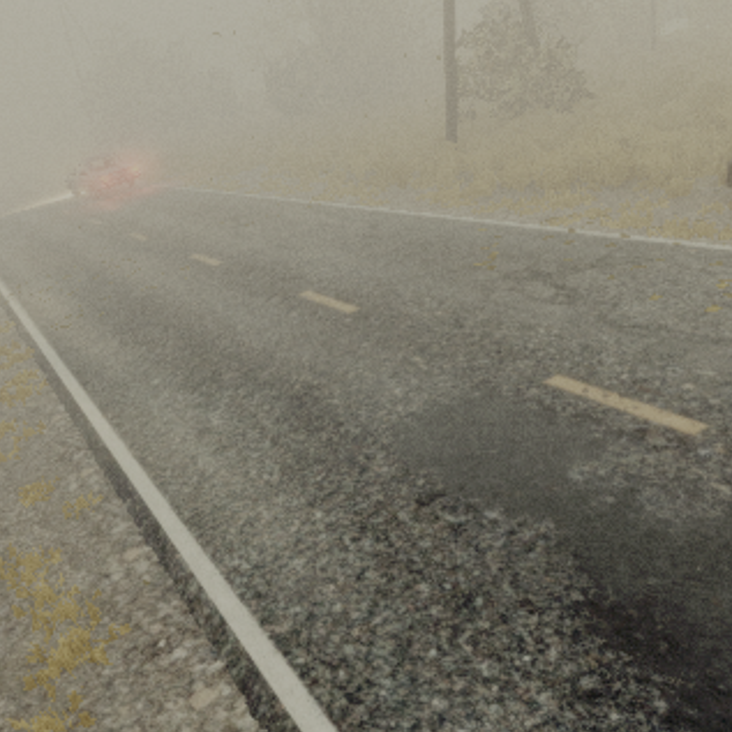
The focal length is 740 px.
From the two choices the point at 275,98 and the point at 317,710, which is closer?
the point at 317,710

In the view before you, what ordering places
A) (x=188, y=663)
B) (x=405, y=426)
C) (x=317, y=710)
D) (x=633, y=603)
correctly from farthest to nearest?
(x=405, y=426), (x=188, y=663), (x=633, y=603), (x=317, y=710)

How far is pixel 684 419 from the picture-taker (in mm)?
6151

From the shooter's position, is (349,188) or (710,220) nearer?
(710,220)

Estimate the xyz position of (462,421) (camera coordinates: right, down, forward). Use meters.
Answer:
(0.82, 0.52, 6.79)

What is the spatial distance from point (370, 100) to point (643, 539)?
31.5m

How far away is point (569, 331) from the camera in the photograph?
8.08m

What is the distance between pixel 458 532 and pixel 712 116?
42.9ft

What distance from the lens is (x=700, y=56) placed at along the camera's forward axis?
22.4 metres

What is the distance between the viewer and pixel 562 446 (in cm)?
612

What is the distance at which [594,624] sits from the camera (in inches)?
174

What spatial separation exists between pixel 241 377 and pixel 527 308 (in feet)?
11.1

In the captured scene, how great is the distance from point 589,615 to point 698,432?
6.83 feet

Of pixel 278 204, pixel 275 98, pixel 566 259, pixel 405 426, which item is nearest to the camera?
pixel 405 426

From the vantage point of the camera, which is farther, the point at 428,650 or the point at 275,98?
the point at 275,98

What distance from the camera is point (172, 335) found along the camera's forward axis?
10877mm

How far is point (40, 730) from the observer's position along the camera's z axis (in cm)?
447

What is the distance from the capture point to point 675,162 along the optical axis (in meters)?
13.2

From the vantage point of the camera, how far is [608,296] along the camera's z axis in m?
8.76

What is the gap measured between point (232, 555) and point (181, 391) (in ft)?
11.9
